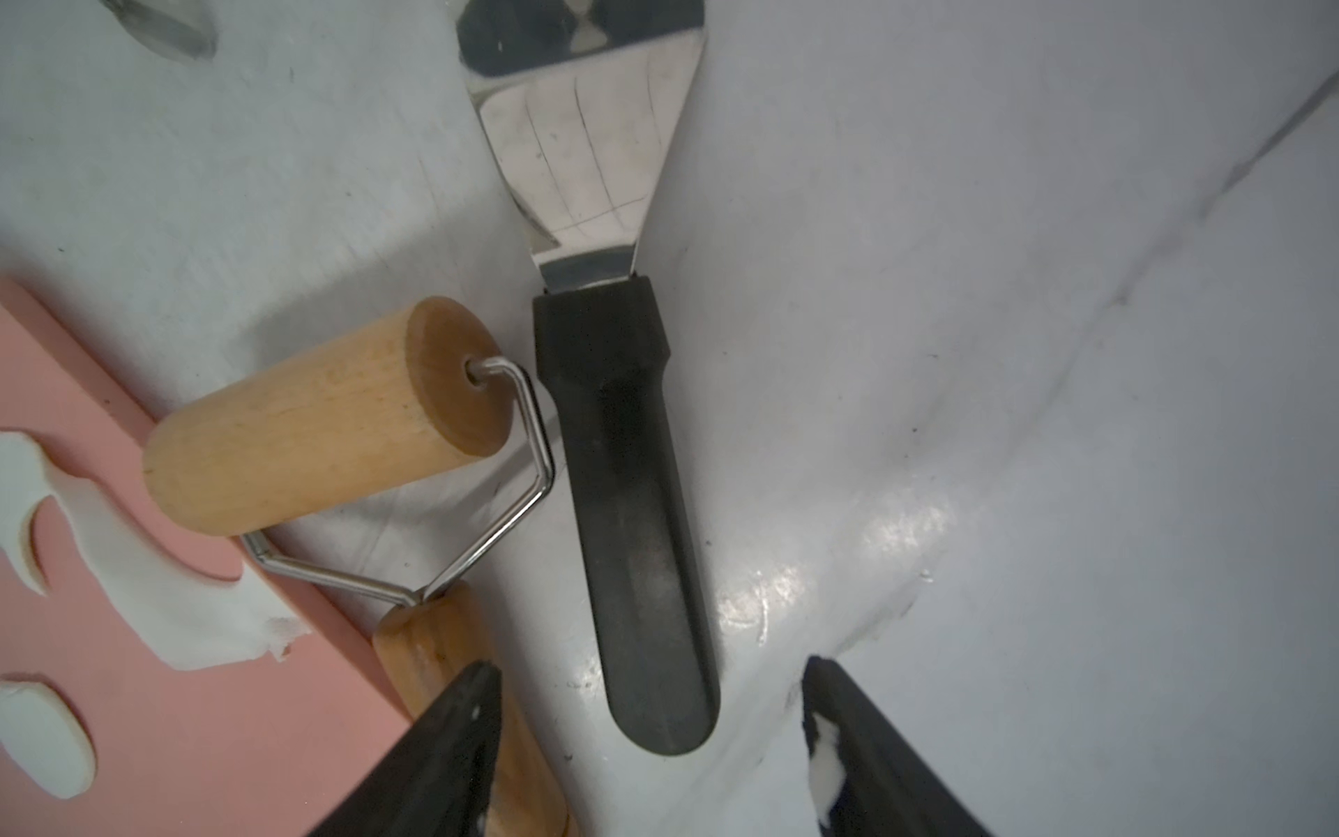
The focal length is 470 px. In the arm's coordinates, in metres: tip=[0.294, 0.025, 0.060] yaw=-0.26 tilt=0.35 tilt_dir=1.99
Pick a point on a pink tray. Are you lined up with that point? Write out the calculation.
Pink tray: at (239, 748)
Where the gripper would land: (680, 605)
Error right in the picture: about -0.196 m
Error up in the picture: about -0.104 m
Picture right, in the arm's axes = (cos(yaw), sin(yaw)) = (cos(-0.26), sin(-0.26)) = (0.966, -0.257)
Picture up, in the arm's axes = (-sin(yaw), cos(yaw)) = (0.257, 0.966)
Move = error right * picture right + error up * picture up = -0.196 * (0.966, -0.257) + (-0.104) * (0.257, 0.966) = (-0.216, -0.050) m
Goal = tip + move = (0.294, 0.025) + (-0.216, -0.050) = (0.078, -0.025) m
Distance to move = sqrt((-0.216)^2 + (-0.050)^2) = 0.222 m
Lined up (within 0.02 m)? 0.222 >= 0.02, so no
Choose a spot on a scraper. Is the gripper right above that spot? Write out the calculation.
Scraper: at (579, 71)
Where the gripper would land: (680, 605)
Error right in the picture: about -0.029 m
Error up in the picture: about 0.123 m
Picture right, in the arm's axes = (cos(yaw), sin(yaw)) = (cos(-0.26), sin(-0.26)) = (0.966, -0.257)
Picture up, in the arm's axes = (-sin(yaw), cos(yaw)) = (0.257, 0.966)
Move = error right * picture right + error up * picture up = -0.029 * (0.966, -0.257) + 0.123 * (0.257, 0.966) = (0.004, 0.126) m
Goal = tip + move = (0.294, 0.025) + (0.004, 0.126) = (0.298, 0.151) m
Distance to move = sqrt(0.004^2 + 0.126^2) = 0.126 m
Lined up (within 0.02 m)? 0.126 >= 0.02, so no
